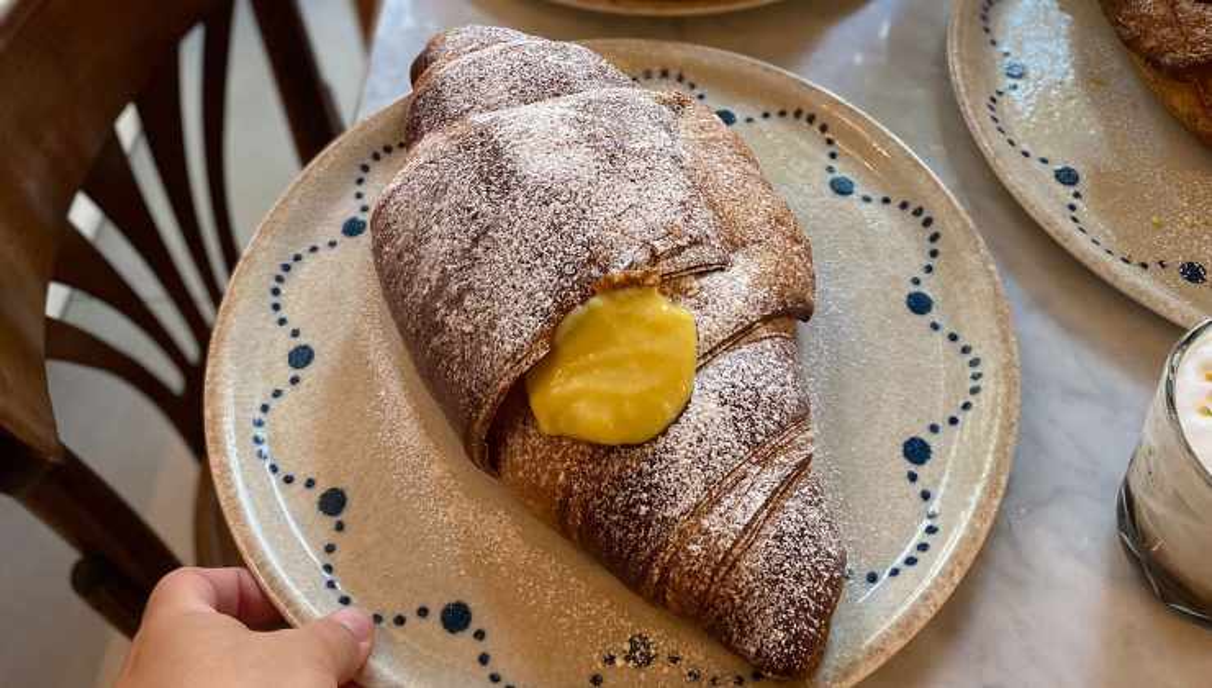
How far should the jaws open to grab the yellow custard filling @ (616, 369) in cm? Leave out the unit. 4.3
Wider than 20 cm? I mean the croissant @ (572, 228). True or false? False
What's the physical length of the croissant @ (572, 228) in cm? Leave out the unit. 17.0
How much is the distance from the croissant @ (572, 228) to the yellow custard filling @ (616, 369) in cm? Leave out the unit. 3.6
